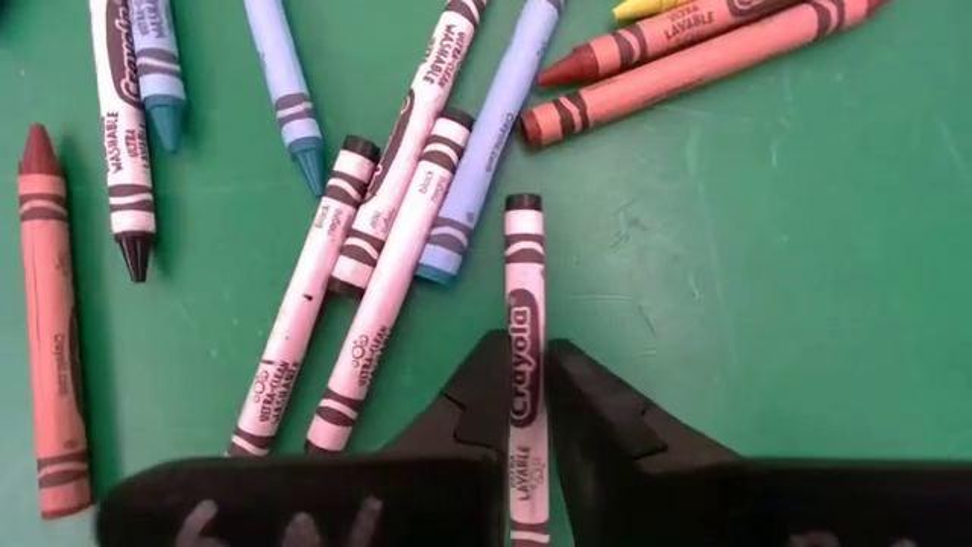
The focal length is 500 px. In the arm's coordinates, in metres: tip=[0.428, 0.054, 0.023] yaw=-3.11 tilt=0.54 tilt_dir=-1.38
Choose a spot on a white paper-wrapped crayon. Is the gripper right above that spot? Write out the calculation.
White paper-wrapped crayon: at (524, 327)
Where the gripper would land: (535, 358)
Error right in the image ≈ -0.002 m
Error up in the image ≈ 0.006 m
Image right, in the arm's axes = (cos(yaw), sin(yaw)) = (cos(-3.11), sin(-3.11)) = (-1.000, -0.032)
Image up, in the arm's axes = (-sin(yaw), cos(yaw)) = (0.032, -1.000)
Move = error right × image right + error up × image up = -0.002 × (-1.000, -0.032) + 0.006 × (0.032, -1.000) = (0.002, -0.006) m
Target = tip + move = (0.428, 0.054) + (0.002, -0.006) = (0.430, 0.048) m
Distance to move = √(0.002² + (-0.006)²) = 0.006 m
Lined up (within 0.02 m)? 0.006 < 0.02, so yes
